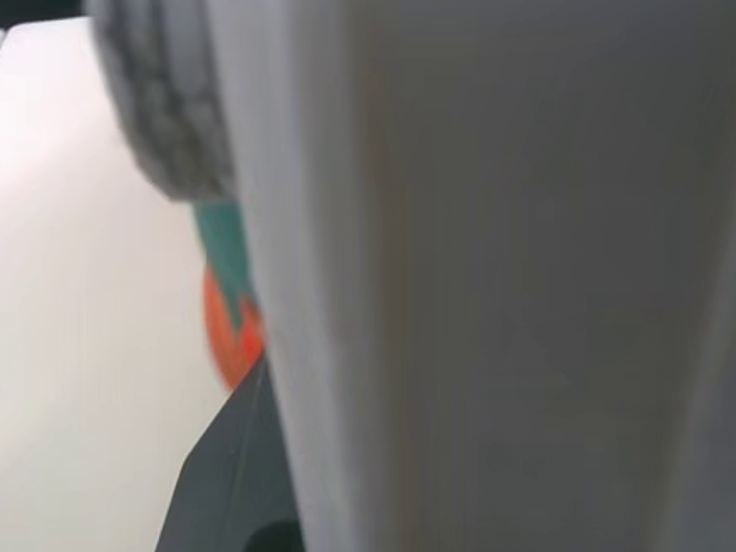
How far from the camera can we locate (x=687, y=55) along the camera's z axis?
39 millimetres

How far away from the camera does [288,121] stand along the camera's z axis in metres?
0.042

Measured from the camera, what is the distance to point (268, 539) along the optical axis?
0.058 meters

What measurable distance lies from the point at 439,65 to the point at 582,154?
1.1cm

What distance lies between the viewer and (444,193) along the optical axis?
42mm

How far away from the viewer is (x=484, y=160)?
0.042m

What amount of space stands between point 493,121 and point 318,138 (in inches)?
0.43

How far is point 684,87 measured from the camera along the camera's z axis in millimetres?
40

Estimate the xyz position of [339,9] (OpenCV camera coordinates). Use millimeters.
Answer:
(-2, -16, 39)

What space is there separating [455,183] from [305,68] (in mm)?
12

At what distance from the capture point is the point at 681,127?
40 mm

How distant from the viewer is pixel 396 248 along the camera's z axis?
4.4 cm

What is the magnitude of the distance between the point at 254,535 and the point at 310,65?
39 millimetres

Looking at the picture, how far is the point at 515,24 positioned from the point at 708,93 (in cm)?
1.2

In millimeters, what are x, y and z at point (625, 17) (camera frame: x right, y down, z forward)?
(15, -15, 38)

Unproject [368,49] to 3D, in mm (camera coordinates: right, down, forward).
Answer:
(0, -14, 40)

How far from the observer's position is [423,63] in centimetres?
4.0
